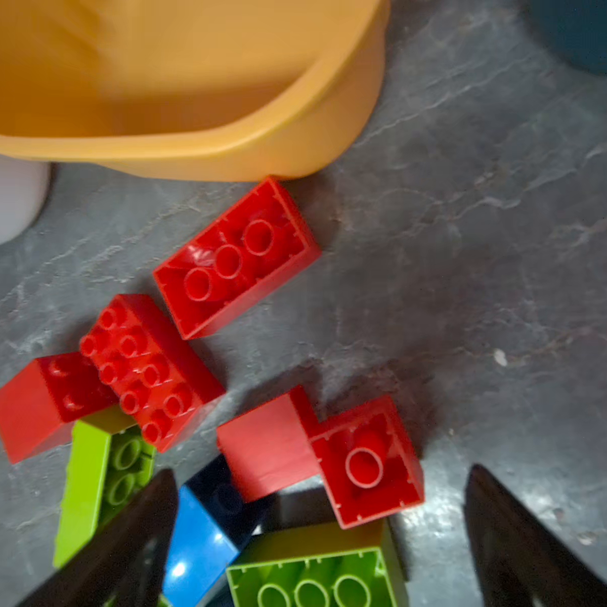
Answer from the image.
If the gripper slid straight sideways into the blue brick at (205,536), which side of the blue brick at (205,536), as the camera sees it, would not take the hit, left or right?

Left

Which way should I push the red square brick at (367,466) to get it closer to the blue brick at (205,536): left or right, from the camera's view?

Left

